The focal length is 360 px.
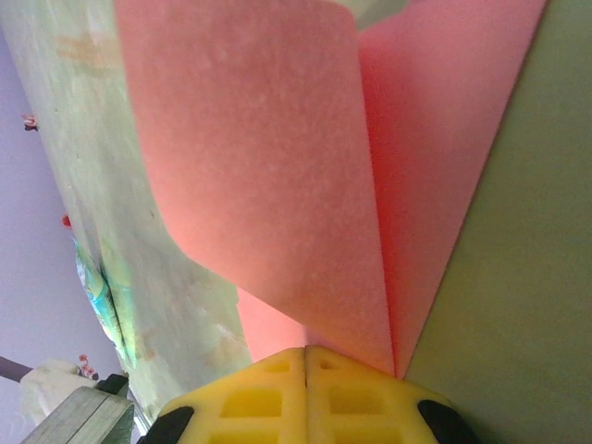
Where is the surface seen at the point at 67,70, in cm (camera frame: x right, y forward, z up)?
(-15.7, 24.2, 10.3)

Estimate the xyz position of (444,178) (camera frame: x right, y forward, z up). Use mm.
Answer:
(21, 53, 6)

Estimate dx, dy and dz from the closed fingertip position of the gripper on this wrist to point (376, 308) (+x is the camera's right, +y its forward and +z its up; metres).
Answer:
(0.014, -0.023, 0.020)

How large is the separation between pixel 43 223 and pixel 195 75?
689 millimetres

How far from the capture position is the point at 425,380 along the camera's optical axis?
0.222 ft

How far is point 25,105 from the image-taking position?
597 mm

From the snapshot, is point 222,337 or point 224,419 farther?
point 222,337

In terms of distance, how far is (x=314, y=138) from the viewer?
0.204 feet

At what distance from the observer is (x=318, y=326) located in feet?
0.263

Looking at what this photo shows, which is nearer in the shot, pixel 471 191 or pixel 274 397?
pixel 471 191

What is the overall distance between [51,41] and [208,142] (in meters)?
0.270

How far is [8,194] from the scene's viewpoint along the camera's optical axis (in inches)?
22.98

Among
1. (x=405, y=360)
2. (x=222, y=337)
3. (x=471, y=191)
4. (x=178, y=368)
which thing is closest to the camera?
(x=471, y=191)

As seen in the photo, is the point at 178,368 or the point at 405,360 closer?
the point at 405,360

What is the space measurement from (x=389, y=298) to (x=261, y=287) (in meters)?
0.030

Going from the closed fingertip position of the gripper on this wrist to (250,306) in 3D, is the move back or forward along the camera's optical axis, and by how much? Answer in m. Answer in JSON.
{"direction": "forward", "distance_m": 0.018}

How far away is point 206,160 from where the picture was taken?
72 mm

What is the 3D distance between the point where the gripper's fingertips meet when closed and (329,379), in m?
0.022

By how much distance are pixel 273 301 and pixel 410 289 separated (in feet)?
0.108

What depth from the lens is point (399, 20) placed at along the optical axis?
0.051 meters

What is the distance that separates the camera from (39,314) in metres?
0.607

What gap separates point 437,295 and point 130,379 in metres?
0.614

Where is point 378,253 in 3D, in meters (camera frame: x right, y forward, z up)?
(0.015, 0.067, -0.006)

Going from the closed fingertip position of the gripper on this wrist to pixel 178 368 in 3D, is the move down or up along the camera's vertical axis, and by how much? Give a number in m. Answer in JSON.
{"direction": "down", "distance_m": 0.061}

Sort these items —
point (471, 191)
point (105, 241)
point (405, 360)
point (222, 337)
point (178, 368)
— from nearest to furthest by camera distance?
1. point (471, 191)
2. point (405, 360)
3. point (222, 337)
4. point (178, 368)
5. point (105, 241)

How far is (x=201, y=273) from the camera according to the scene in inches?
5.85

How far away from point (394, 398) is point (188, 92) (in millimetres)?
68
